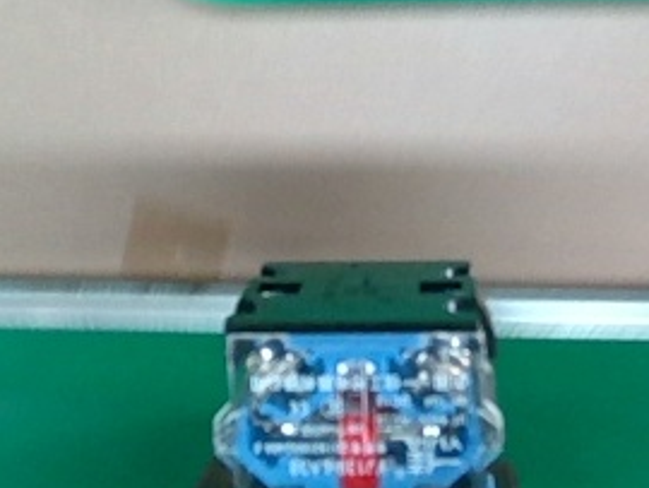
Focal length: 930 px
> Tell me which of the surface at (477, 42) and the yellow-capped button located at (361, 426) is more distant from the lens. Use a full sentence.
Of the surface at (477, 42) and the yellow-capped button located at (361, 426), the one farther from the camera is the surface at (477, 42).
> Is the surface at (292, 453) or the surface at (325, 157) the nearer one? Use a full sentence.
Between the surface at (292, 453) and the surface at (325, 157), the one that comes first in depth is the surface at (292, 453).
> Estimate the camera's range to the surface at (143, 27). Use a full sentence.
The distance from the camera to the surface at (143, 27) comes out to 10.8 inches.
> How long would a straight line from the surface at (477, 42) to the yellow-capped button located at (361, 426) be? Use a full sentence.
The surface at (477, 42) and the yellow-capped button located at (361, 426) sit about 6.4 inches from each other.
